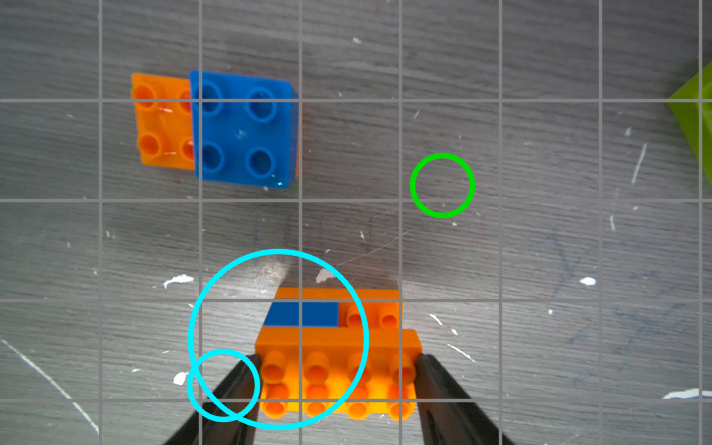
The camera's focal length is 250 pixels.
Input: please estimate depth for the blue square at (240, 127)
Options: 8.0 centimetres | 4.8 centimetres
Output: 8.0 centimetres
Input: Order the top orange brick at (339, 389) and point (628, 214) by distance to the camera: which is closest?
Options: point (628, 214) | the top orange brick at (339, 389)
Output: the top orange brick at (339, 389)
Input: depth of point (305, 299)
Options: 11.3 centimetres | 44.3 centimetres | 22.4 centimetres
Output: 11.3 centimetres
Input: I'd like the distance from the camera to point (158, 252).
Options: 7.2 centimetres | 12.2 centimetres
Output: 12.2 centimetres
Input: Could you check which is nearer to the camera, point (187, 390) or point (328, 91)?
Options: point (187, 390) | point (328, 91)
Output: point (328, 91)
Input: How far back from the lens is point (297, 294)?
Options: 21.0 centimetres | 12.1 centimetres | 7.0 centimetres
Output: 12.1 centimetres
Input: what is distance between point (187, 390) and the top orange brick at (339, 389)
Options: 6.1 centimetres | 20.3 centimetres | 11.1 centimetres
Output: 11.1 centimetres
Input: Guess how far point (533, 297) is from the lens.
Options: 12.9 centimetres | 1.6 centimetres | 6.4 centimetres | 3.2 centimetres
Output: 12.9 centimetres
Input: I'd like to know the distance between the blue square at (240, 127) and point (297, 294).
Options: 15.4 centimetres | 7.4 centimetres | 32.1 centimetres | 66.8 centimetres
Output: 7.4 centimetres
